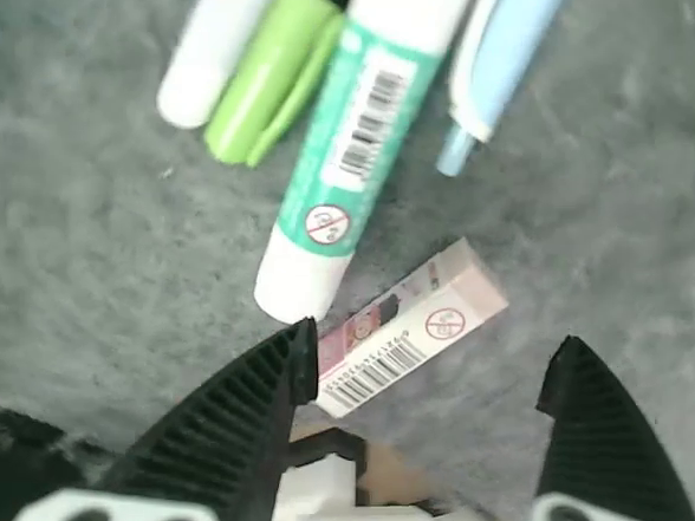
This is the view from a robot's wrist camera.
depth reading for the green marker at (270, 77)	10.7 cm
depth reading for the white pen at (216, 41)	10.4 cm
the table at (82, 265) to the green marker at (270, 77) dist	7.7 cm
